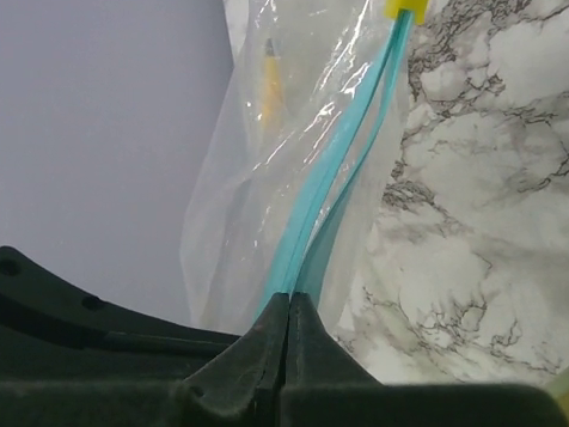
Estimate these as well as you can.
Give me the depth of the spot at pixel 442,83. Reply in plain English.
Maybe 29.2 centimetres.
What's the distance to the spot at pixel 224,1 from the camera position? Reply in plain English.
64.5 centimetres, roughly.
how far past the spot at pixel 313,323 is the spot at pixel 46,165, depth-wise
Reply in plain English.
by 49.8 centimetres
